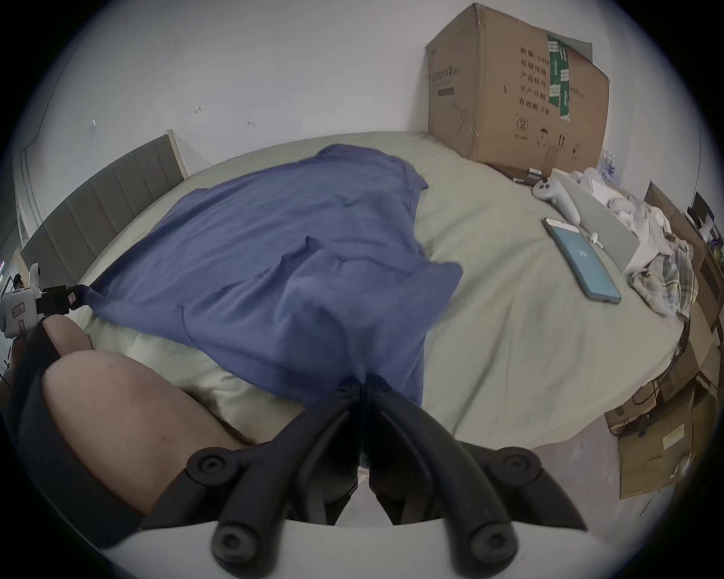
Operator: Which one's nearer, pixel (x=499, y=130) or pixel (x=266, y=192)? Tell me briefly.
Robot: Of pixel (x=499, y=130) and pixel (x=266, y=192), the shallower in depth is pixel (x=266, y=192).
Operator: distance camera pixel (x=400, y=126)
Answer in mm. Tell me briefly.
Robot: Pixel (x=400, y=126) lies at roughly 872 millimeters from the camera.
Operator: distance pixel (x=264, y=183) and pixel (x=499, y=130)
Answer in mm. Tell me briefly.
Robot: From pixel (x=264, y=183) to pixel (x=499, y=130) it is 610 millimeters.
